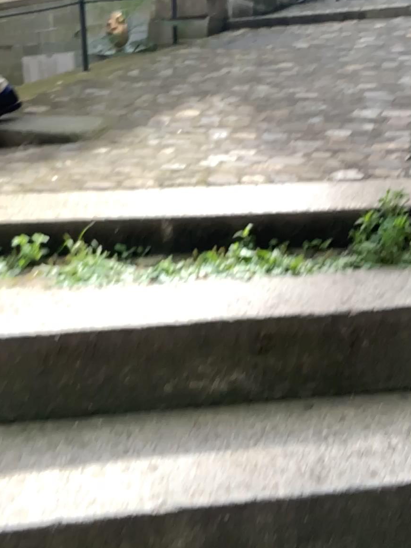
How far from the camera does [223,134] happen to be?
2676mm

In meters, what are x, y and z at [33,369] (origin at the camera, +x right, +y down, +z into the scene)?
(-0.31, 0.17, 1.36)

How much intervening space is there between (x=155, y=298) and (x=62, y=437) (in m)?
0.32

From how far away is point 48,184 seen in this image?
6.84ft

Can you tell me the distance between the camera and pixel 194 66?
165 inches

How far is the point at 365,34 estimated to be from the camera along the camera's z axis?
15.2 ft

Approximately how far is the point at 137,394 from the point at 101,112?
212 centimetres

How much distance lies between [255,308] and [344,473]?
37cm

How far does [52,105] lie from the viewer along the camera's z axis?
3.64 meters

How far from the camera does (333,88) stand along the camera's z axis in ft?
10.9

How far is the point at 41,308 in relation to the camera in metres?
1.39

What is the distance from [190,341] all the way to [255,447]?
0.26 m

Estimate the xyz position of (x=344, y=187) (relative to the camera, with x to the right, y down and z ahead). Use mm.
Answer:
(353, -220, 1966)

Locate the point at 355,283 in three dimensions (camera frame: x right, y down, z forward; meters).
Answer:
(0.30, 0.02, 1.55)

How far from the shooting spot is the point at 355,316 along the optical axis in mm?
1444

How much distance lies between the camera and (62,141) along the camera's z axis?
2826mm

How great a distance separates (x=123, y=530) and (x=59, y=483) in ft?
0.38
